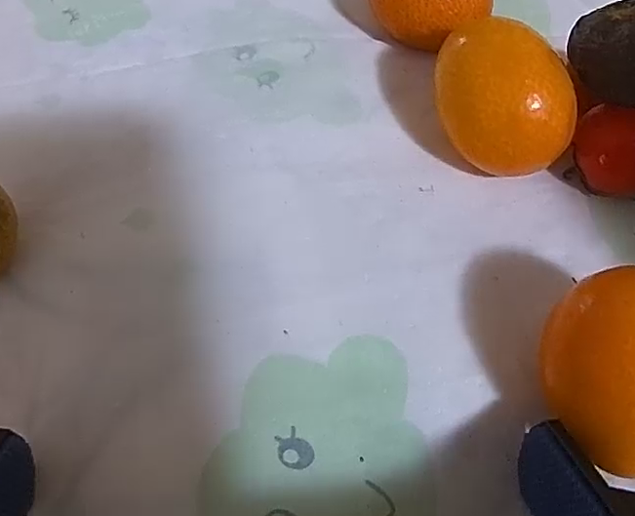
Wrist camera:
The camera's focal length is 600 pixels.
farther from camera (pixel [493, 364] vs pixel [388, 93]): Pixel [388, 93].
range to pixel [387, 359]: 125 mm.
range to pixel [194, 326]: 128 mm.
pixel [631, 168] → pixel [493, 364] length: 66 mm.
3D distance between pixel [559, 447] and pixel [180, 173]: 111 mm.
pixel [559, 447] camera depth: 98 mm.
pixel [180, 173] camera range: 152 mm.
